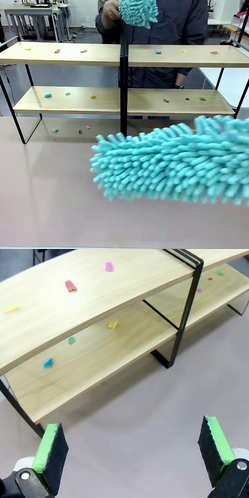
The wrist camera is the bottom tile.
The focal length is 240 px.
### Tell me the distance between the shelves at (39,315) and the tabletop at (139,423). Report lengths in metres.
0.388 m

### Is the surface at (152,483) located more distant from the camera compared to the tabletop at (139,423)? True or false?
false

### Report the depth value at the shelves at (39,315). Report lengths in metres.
0.346 m

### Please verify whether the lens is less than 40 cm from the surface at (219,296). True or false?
false

